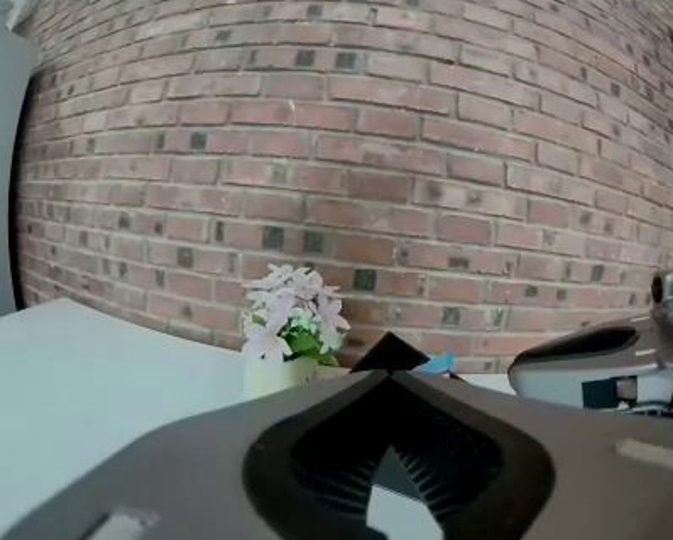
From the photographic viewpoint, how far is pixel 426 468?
0.073 m

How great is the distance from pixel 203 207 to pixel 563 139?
28.80 inches

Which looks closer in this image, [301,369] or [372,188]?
[301,369]

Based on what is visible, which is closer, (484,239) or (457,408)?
(457,408)

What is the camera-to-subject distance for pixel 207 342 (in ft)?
1.715

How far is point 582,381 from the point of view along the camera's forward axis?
9.9cm

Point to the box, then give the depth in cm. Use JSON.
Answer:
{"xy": [391, 349], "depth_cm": 32.6}

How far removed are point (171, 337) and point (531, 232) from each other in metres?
0.757

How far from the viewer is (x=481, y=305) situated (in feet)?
1.449

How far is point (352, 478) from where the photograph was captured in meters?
0.075

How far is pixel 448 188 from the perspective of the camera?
40.7cm

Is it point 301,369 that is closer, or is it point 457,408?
point 457,408

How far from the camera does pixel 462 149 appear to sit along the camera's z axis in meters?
0.391

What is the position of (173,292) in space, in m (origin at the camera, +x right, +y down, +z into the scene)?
(-0.345, 0.049, 0.512)

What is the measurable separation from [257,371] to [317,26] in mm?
601

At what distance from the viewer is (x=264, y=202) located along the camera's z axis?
1.481ft

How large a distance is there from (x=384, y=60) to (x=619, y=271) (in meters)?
0.707

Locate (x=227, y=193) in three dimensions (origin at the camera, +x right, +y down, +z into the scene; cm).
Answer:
(-20.6, -13.8, 45.7)
